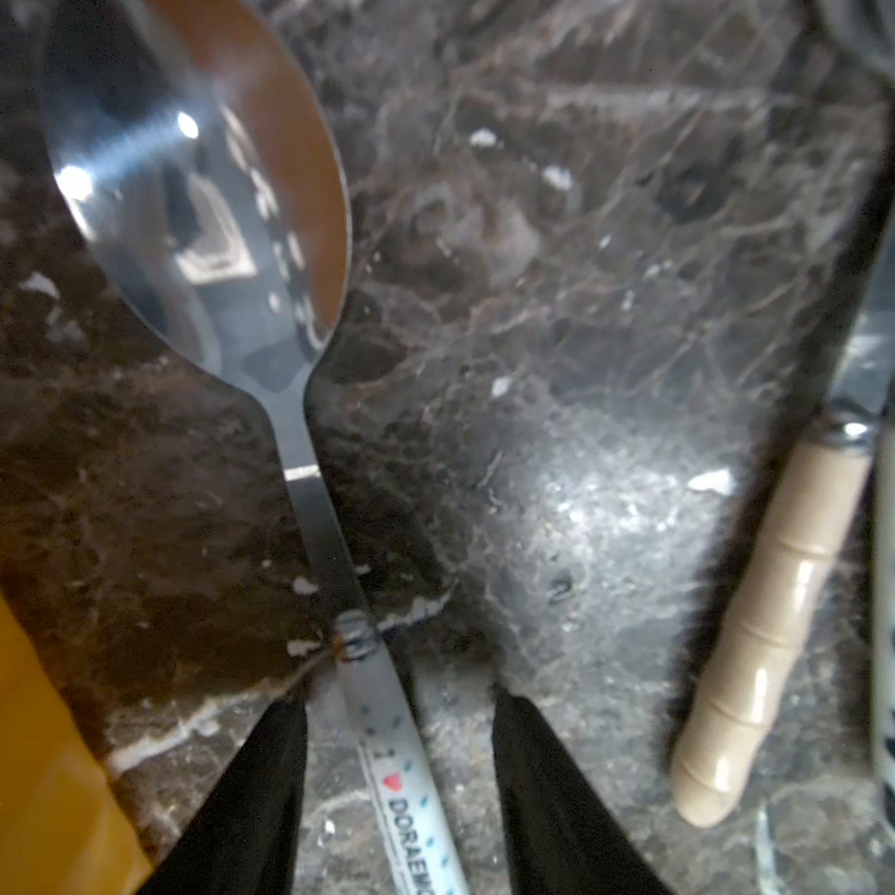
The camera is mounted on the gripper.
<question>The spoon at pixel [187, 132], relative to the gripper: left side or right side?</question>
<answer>Left</answer>
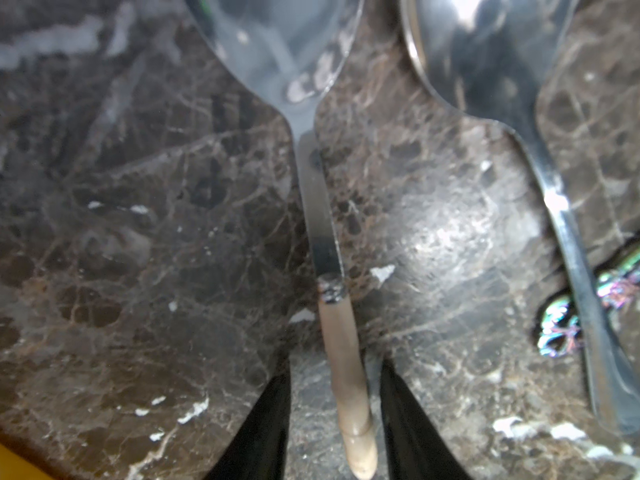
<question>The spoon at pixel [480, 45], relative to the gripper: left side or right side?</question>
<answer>Right</answer>
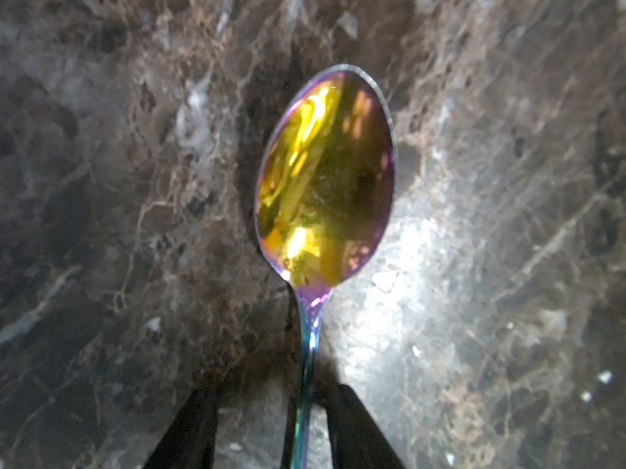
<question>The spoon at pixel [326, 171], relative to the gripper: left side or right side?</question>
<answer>Right</answer>
